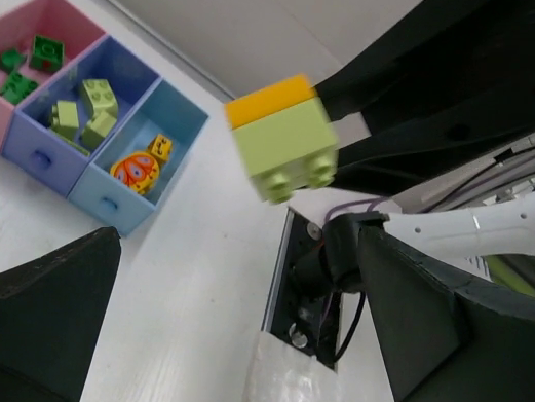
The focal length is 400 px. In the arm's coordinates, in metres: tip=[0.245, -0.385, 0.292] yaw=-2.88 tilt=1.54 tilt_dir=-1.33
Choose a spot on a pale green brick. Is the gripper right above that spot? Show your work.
Pale green brick: at (288, 147)
Spot straight below the gripper: (50, 376)
Gap right in the image ≈ -0.002 m
Gap up in the image ≈ 0.016 m
Image right, in the arm's axes = (cos(yaw), sin(yaw)) = (cos(-2.88), sin(-2.88)) = (-0.966, -0.259)
Image up, in the arm's axes = (-sin(yaw), cos(yaw)) = (0.259, -0.966)
Move = gap right × image right + gap up × image up = -0.002 × (-0.966, -0.259) + 0.016 × (0.259, -0.966) = (0.006, -0.015) m
Goal = tip + move = (0.245, -0.385) + (0.006, -0.015) = (0.251, -0.400) m
Distance to move = √(0.006² + (-0.015)²) = 0.016 m
Lined up (within 0.02 m)? 0.016 < 0.02, so yes
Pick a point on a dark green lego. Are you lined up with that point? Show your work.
Dark green lego: at (46, 58)
Spot straight below the gripper: (50, 376)
Gap right in the image ≈ -0.100 m
Gap up in the image ≈ 0.309 m
Image right, in the arm's axes = (cos(yaw), sin(yaw)) = (cos(-2.88), sin(-2.88)) = (-0.966, -0.259)
Image up, in the arm's axes = (-sin(yaw), cos(yaw)) = (0.259, -0.966)
Move = gap right × image right + gap up × image up = -0.100 × (-0.966, -0.259) + 0.309 × (0.259, -0.966) = (0.177, -0.273) m
Goal = tip + move = (0.245, -0.385) + (0.177, -0.273) = (0.422, -0.658) m
Distance to move = √(0.177² + (-0.273)²) = 0.325 m
Lined up (within 0.02 m)? 0.325 ≥ 0.02, so no
